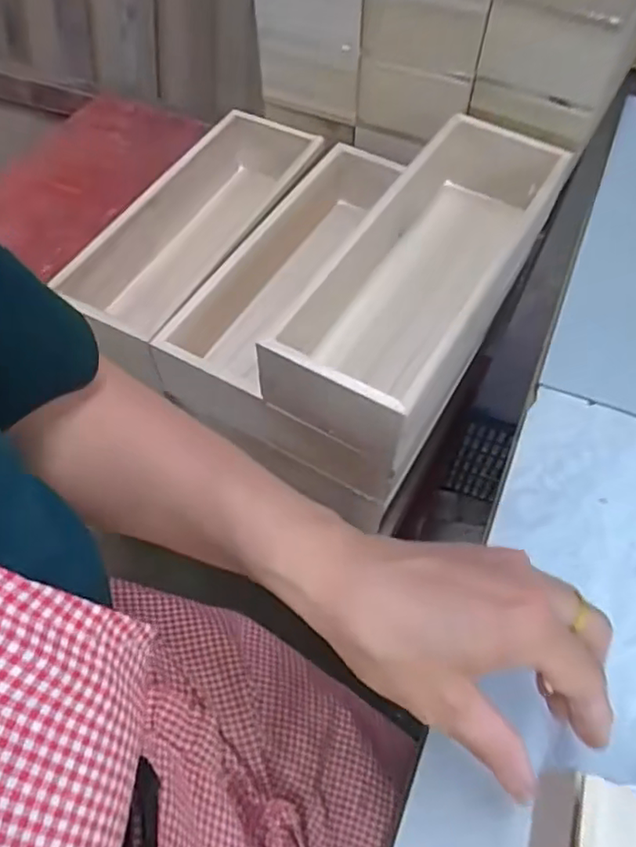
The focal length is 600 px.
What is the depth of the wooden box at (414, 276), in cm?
44.1
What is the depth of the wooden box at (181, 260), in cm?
54.7
